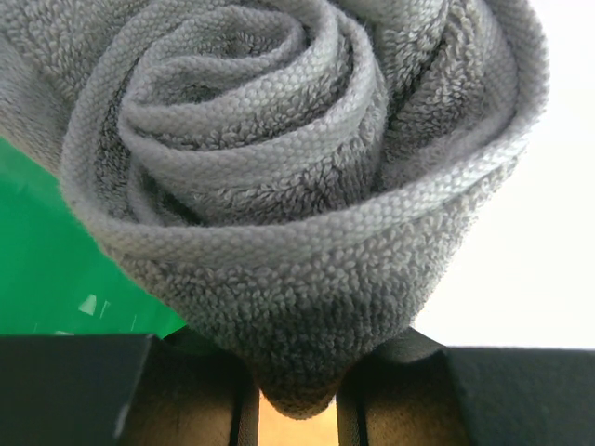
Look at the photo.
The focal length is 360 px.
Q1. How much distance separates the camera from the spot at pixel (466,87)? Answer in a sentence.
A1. The spot at pixel (466,87) sits 7.3 centimeters from the camera.

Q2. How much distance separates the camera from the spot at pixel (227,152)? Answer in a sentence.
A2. The spot at pixel (227,152) sits 6.4 centimeters from the camera.

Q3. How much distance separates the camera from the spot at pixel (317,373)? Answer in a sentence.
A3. The spot at pixel (317,373) sits 7.8 centimeters from the camera.

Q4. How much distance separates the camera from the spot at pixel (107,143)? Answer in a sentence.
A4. The spot at pixel (107,143) sits 7.2 centimeters from the camera.

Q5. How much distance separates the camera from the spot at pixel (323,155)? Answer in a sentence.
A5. The spot at pixel (323,155) sits 6.8 centimeters from the camera.

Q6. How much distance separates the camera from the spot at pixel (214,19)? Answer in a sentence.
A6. The spot at pixel (214,19) sits 7.4 centimeters from the camera.

